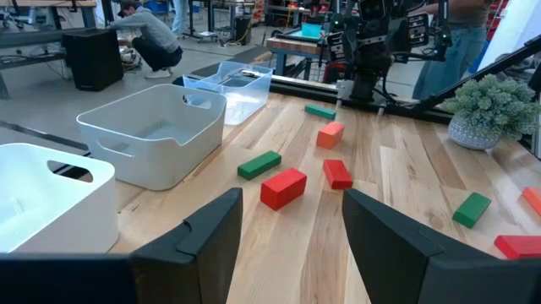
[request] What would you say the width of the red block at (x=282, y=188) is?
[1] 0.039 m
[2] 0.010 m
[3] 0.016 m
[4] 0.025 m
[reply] 1
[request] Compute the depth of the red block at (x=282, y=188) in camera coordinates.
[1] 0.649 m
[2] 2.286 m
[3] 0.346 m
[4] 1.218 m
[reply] 3
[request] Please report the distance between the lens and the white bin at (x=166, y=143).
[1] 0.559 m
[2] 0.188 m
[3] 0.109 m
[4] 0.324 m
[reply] 4
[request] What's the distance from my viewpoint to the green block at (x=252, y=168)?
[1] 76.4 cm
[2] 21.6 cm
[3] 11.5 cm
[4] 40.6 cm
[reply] 4
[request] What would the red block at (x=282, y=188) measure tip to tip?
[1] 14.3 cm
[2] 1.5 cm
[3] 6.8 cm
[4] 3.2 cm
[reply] 3
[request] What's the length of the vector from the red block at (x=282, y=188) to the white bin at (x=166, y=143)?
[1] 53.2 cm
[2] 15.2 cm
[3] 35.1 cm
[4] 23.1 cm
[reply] 2
